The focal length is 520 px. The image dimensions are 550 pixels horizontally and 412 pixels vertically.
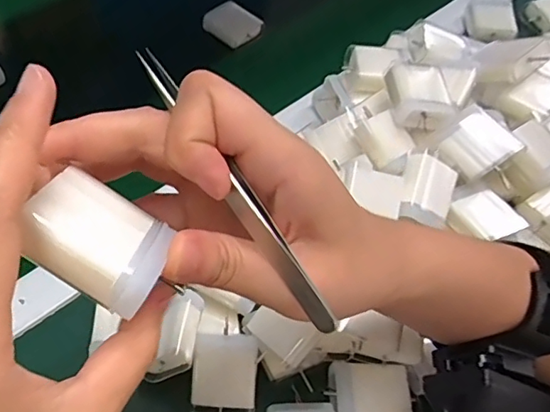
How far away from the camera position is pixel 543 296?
0.903ft

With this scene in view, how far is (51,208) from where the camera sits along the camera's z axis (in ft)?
0.493

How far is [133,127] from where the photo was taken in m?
0.180

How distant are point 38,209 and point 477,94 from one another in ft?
1.392

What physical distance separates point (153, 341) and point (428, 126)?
1.041ft

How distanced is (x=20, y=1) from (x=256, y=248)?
4.068ft

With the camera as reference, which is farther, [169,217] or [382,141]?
[382,141]

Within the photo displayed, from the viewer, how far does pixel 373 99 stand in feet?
1.508

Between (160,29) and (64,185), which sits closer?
(64,185)

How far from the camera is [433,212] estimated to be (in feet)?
1.313

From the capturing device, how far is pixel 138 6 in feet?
4.382

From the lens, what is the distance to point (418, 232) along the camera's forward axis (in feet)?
0.797

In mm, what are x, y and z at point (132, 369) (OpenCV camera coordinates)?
(-47, 54, 161)

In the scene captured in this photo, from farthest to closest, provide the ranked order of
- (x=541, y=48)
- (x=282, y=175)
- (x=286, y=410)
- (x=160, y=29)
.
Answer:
(x=160, y=29)
(x=541, y=48)
(x=286, y=410)
(x=282, y=175)

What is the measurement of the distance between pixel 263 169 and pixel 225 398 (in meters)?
0.192

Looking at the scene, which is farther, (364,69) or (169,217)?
(364,69)

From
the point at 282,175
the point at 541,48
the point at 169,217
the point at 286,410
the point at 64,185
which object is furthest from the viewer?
the point at 541,48

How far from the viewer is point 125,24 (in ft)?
4.413

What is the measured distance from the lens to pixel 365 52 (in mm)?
483

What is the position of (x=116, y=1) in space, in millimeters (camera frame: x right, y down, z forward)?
(-399, -497, 1306)

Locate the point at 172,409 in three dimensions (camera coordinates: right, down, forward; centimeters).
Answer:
(-6.6, 13.2, 31.8)

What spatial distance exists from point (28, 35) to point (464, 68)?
107.5 centimetres

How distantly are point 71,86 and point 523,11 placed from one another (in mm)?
1057
